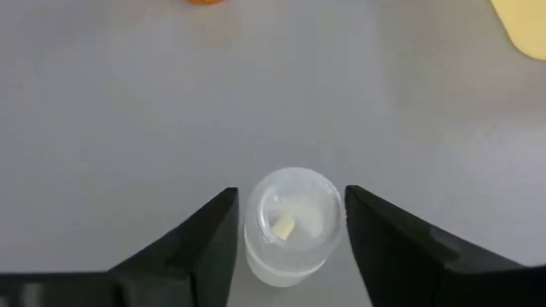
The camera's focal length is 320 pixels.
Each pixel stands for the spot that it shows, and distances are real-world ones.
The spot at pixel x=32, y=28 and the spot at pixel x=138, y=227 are 16.3 centimetres apart.
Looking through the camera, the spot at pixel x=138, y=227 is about 15.3 centimetres away.
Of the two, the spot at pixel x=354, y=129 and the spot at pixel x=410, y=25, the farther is the spot at pixel x=410, y=25.
